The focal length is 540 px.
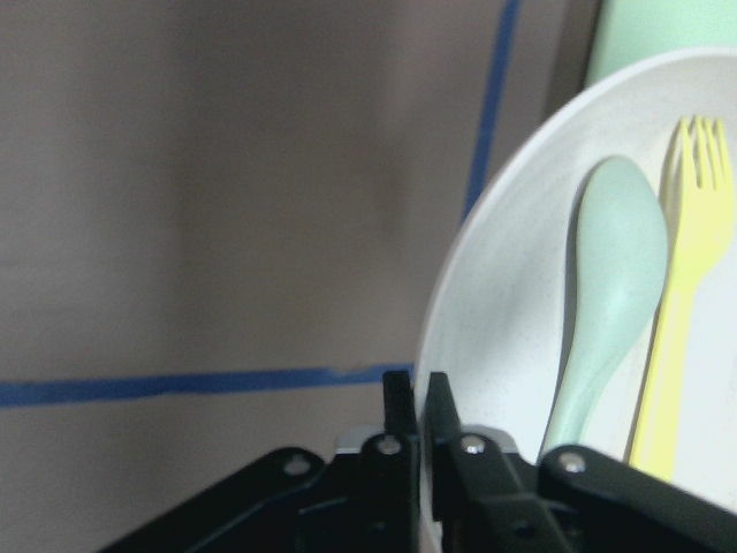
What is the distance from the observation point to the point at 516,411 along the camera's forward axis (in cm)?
17.5

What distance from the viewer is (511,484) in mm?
96

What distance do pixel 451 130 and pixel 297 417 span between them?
14.5 cm

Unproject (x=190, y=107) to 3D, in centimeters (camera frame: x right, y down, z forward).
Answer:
(-6.9, -6.2, 19.8)

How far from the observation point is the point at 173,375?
0.219 meters

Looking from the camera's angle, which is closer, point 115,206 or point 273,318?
point 115,206

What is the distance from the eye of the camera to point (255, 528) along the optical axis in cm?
9.5

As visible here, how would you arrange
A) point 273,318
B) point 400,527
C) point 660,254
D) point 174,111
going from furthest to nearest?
point 273,318, point 174,111, point 660,254, point 400,527

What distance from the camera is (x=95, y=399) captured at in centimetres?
21.0

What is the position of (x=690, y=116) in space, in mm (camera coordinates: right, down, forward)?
(99, -50, 170)

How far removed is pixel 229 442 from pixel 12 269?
4.27 inches

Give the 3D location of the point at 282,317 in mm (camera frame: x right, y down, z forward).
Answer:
(-41, 18, 230)

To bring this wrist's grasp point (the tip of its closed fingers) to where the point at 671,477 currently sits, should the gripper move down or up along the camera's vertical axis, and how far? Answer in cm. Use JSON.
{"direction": "down", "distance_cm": 4.1}

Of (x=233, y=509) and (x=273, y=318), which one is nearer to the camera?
(x=233, y=509)

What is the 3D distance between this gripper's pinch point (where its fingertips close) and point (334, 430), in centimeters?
10.1

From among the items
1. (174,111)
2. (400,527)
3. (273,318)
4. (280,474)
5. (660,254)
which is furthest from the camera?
(273,318)

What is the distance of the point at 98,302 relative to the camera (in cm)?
20.3

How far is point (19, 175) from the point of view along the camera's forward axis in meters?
0.185

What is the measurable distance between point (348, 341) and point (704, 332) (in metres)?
0.144

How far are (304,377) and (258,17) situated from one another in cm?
14.6

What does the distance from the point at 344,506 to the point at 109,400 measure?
0.161m

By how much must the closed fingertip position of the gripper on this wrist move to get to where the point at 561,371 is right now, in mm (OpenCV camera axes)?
(51, -6, 23)

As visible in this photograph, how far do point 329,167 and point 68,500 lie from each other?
0.559ft

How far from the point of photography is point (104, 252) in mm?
200

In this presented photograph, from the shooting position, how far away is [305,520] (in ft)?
0.339

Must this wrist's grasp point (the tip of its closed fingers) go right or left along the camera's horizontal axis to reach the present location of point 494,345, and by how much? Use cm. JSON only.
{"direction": "right", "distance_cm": 2.4}
